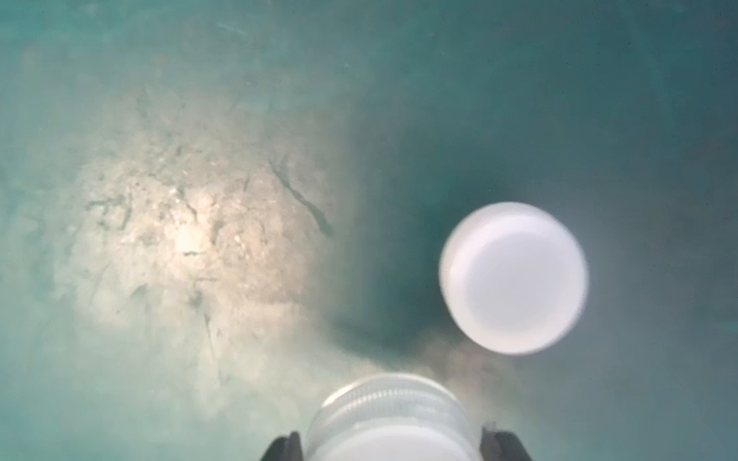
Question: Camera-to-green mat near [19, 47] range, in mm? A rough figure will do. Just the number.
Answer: 124

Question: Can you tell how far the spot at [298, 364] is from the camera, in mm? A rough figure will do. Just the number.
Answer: 144

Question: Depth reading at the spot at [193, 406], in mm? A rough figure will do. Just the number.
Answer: 147

